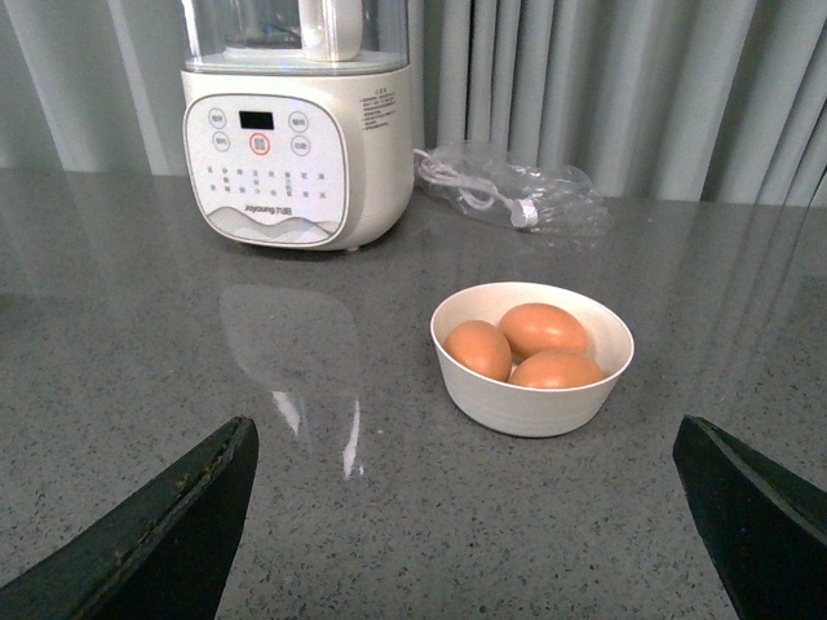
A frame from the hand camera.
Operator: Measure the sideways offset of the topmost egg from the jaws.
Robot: 68 mm right
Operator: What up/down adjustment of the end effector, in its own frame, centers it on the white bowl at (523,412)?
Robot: 111 mm down
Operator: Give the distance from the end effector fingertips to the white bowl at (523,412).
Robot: about 181 mm
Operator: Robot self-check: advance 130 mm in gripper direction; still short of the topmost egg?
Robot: yes
